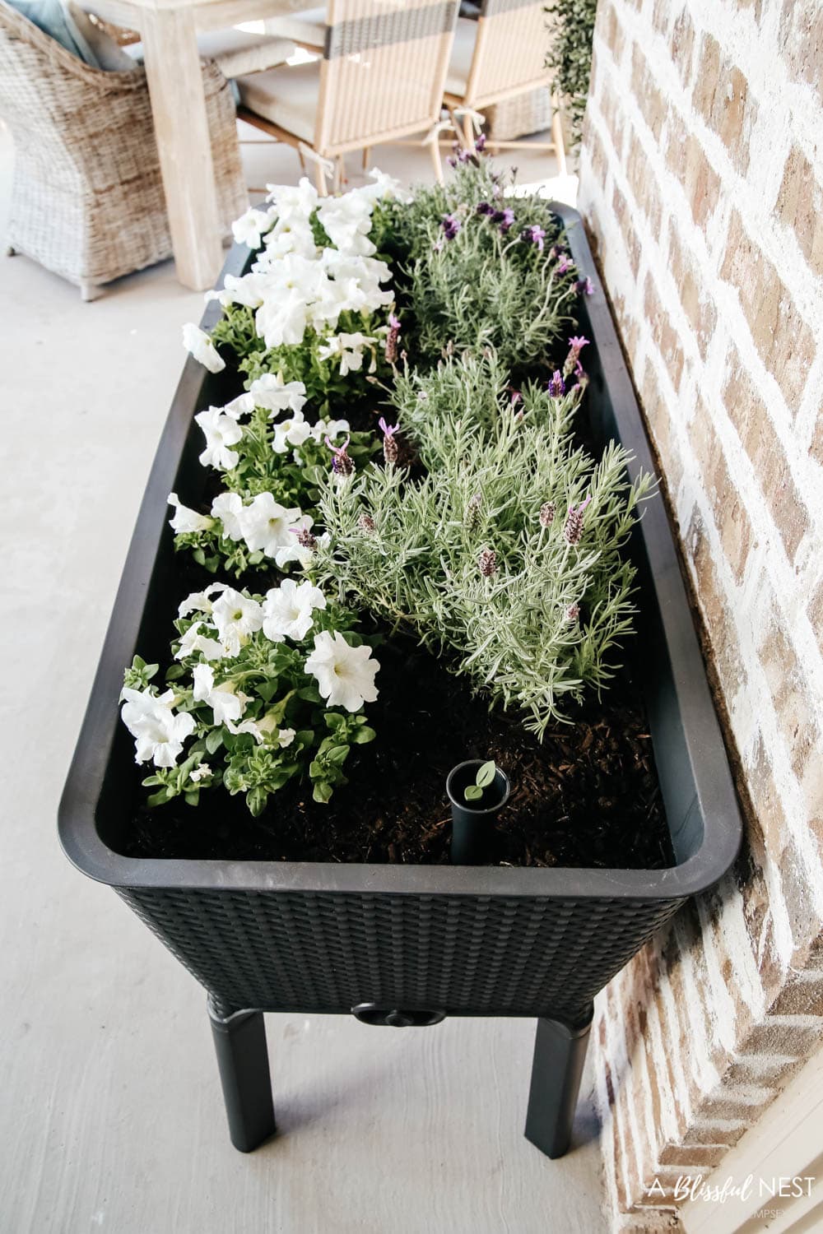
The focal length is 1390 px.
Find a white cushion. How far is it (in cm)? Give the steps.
Pixel: (234, 51)
Edge pixels: (123, 48), (293, 52)
Span in pixels = sqrt((293 - 123)^2 + (52 - 48)^2) = 170 px
Actual span ≈ 35.0 cm
Depth = focal length * actual span / span in pixels = 1390 * 35.0 / 170 = 286.2 cm
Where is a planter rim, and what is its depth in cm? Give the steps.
Pixel: (389, 874)
Edge pixels: (83, 730), (704, 671)
Span in pixels = sqrt((704 - 83)^2 + (730 - 671)^2) = 624 px
Actual span ≈ 46.8 cm
Depth = focal length * actual span / span in pixels = 1390 * 46.8 / 624 = 104.2 cm
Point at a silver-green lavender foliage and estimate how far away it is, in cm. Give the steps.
Pixel: (495, 535)
Edge pixels: (406, 373), (576, 698)
Span in pixels = sqrt((576 - 406)^2 + (698 - 373)^2) = 367 px
Actual span ≈ 32.0 cm
Depth = focal length * actual span / span in pixels = 1390 * 32.0 / 367 = 121.2 cm
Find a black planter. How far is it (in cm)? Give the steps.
Pixel: (407, 910)
Edge pixels: (178, 954), (696, 658)
Span in pixels = sqrt((696 - 178)^2 + (954 - 658)^2) = 597 px
Actual span ≈ 47.1 cm
Depth = focal length * actual span / span in pixels = 1390 * 47.1 / 597 = 109.7 cm
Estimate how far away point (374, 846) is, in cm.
112.4
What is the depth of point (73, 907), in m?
1.608
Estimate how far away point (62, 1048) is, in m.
1.470
